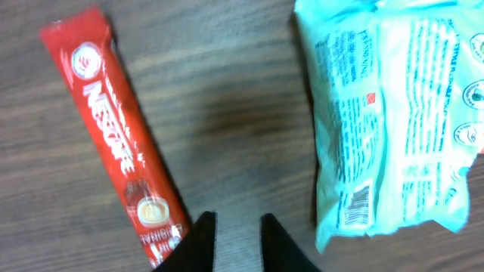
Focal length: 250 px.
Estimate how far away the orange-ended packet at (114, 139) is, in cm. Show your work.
Physical size ~ 2.7 cm
Opposite edges: (97, 148), (145, 125)
Size in the image = sqrt((145 - 97)**2 + (148 - 125)**2) = 53 px
Distance from the camera = focal length * physical size / size in the image = 250 * 2.7 / 53 = 12.7 cm
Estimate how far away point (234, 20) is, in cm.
12.6
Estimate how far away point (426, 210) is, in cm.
12.6
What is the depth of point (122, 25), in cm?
12.5
